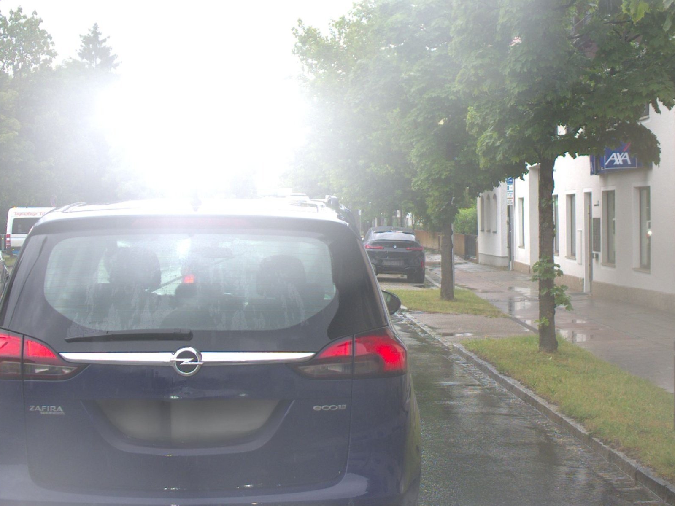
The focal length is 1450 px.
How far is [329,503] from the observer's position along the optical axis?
17.0ft

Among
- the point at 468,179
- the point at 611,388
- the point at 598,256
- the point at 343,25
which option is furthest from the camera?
the point at 343,25

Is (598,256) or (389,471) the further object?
(598,256)

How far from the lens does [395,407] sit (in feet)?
17.2

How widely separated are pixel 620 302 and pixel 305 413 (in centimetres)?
2507

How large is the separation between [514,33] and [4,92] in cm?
4197

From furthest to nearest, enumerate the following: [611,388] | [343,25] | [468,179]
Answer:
[343,25] → [468,179] → [611,388]

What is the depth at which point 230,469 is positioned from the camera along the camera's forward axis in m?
5.17

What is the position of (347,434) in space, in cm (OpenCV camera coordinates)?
(4, 65, 521)

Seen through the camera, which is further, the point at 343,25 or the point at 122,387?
the point at 343,25

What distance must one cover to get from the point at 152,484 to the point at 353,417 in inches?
29.9

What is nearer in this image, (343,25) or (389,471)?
(389,471)

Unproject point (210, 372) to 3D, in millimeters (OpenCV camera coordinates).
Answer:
(-451, 422, 5142)

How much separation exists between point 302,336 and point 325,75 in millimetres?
54532

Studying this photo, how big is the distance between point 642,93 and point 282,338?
36.1ft

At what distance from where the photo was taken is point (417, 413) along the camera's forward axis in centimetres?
522

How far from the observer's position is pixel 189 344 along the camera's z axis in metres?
5.15

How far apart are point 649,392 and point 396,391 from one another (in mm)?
8217

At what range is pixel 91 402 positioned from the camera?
5.15 metres

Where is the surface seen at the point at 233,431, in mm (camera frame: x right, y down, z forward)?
(-376, 641, 5229)

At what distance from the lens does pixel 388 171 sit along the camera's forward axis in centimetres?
5316

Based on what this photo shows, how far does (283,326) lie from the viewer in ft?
16.9

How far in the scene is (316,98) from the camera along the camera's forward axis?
54.0m
